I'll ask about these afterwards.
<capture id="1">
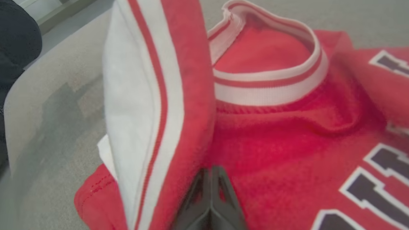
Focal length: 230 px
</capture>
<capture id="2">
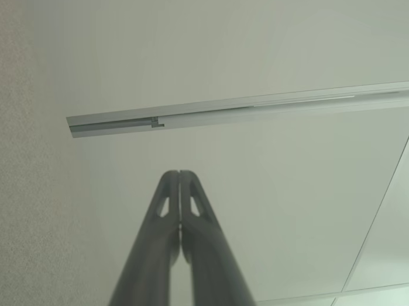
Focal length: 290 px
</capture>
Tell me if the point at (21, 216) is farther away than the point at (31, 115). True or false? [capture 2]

False.

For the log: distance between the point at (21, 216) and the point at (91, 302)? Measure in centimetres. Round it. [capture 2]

23

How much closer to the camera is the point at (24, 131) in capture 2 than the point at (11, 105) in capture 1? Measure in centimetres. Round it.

6

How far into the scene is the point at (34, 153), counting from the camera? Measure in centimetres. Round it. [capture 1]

22

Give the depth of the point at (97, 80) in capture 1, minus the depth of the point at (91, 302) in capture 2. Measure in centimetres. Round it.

-13

